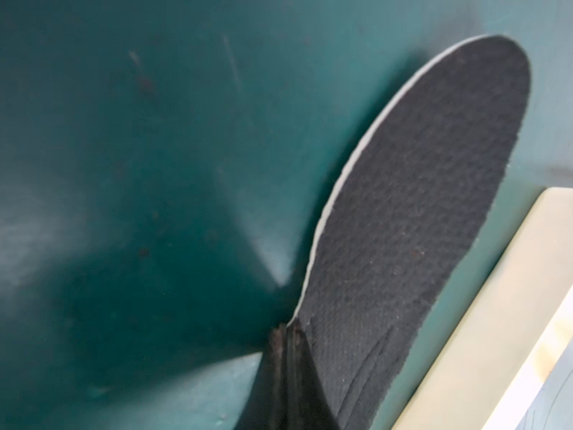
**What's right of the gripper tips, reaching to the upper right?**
A dark shoe insole

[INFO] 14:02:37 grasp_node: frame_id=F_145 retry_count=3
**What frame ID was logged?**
The logged frame ID is F_145.

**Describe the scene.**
A dark, textured shoe insole with a pale edge lies on a scuffed dark green surface. The dark tips of a gripper reach in from the bottom, right at the insole's edge. Part of a cream-coloured object shows at the lower right.

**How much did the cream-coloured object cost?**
I can't tell its price from a photo.

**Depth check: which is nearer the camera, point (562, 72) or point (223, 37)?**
Point (223, 37)

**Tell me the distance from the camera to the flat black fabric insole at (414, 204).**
9.6 centimeters

